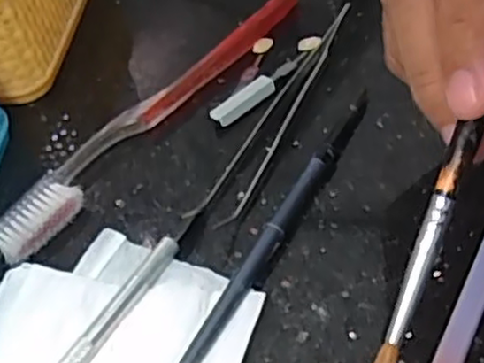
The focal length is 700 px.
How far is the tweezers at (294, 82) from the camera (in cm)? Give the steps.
Edges: (350, 8), (186, 225)
True span parallel to the image plane ≈ 12.3 cm
Apparent span = √((350 - 186)² + (225 - 8)²) = 272 px
Depth = focal length × true span / apparent span = 700 × 12.3 / 272 = 31.7 cm
